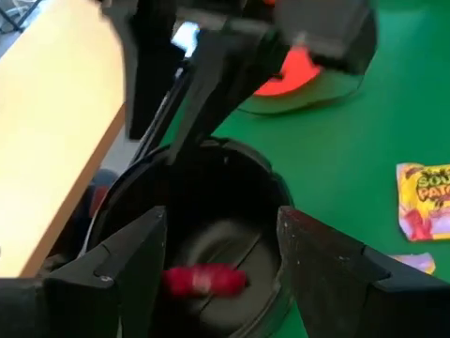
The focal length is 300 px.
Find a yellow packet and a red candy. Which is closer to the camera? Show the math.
Yellow packet: pixel (442, 211), depth ~ 26.3 cm
Red candy: pixel (202, 280), depth ~ 32.1 cm
Compare the depths: 26.3 < 32.1
Closer to the camera: yellow packet
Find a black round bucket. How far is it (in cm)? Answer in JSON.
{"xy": [223, 198], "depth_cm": 32.8}
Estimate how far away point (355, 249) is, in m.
0.072
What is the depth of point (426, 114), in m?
0.330
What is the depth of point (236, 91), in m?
0.172
